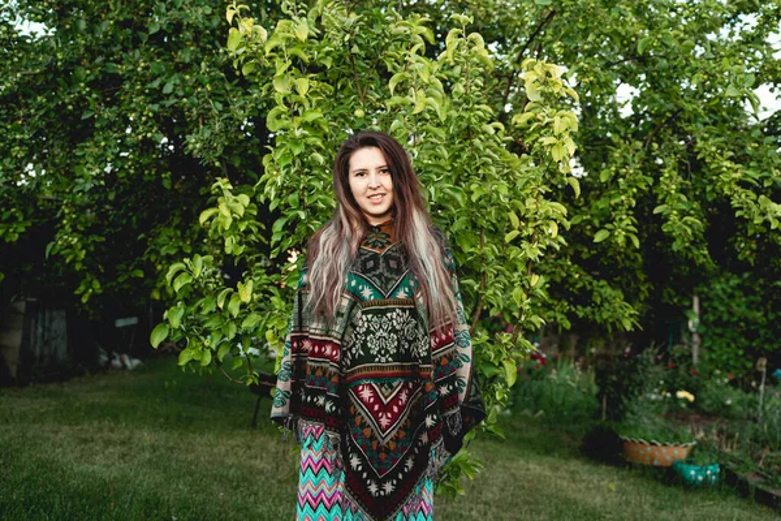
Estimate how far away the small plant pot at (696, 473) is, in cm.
499.6
